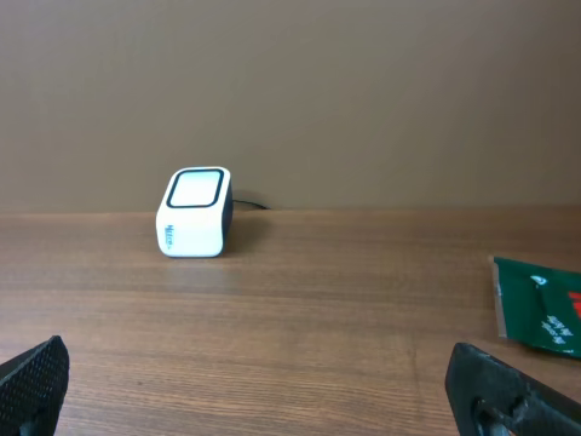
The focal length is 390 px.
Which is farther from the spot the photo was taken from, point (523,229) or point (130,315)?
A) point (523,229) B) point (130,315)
A
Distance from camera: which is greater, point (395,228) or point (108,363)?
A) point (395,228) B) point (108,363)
A
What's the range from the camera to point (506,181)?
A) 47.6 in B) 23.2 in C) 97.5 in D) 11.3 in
B
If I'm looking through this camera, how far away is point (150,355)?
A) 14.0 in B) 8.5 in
A
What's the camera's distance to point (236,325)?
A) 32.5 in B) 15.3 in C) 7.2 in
B
